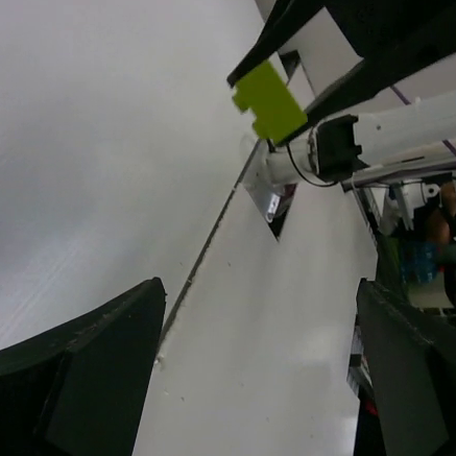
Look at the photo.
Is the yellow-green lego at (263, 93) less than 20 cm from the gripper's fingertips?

Yes

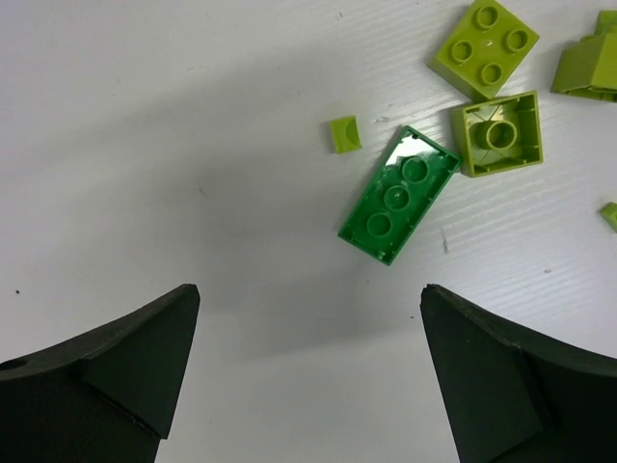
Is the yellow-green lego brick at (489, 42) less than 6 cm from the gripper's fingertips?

No

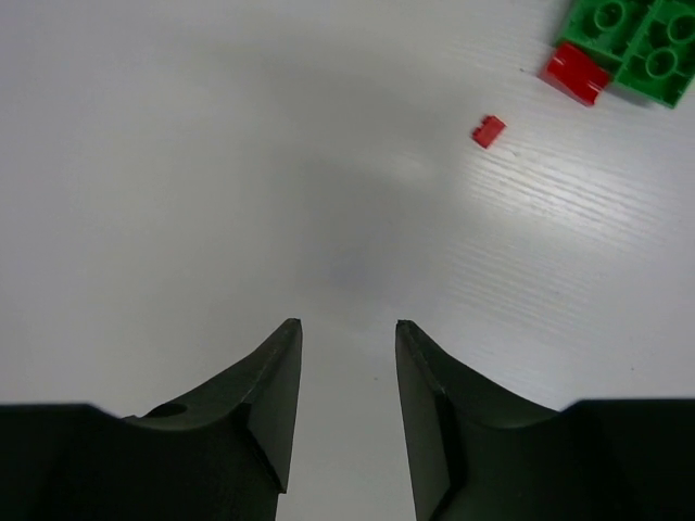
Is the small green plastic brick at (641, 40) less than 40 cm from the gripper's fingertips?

Yes

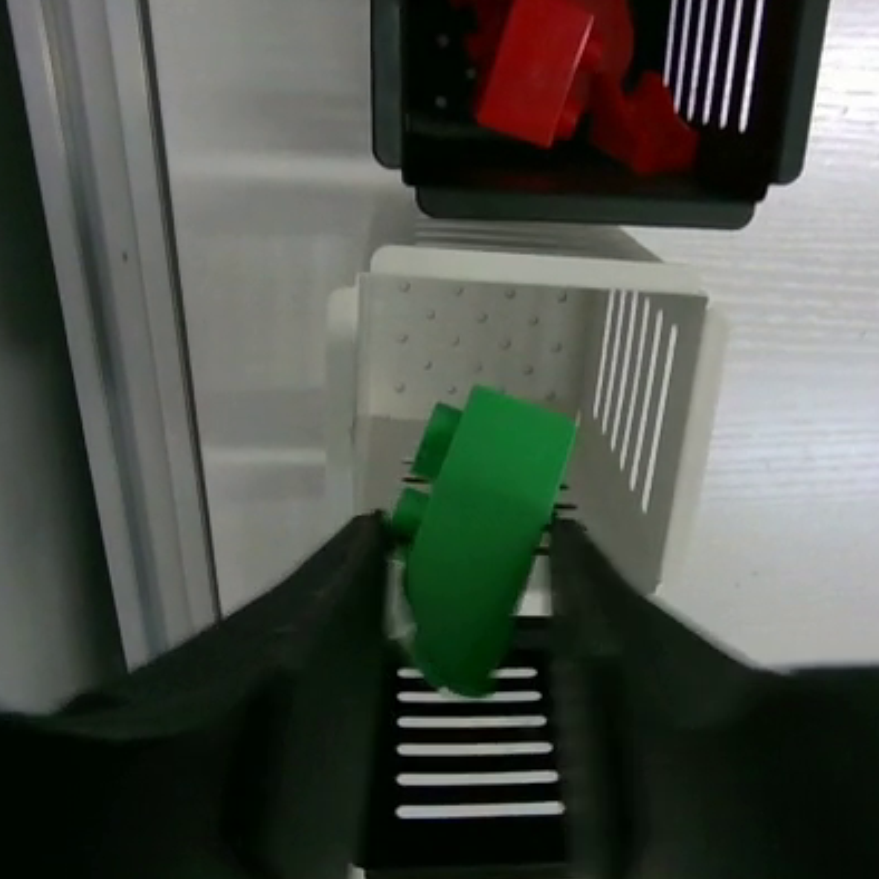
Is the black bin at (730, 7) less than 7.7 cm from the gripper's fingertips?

No

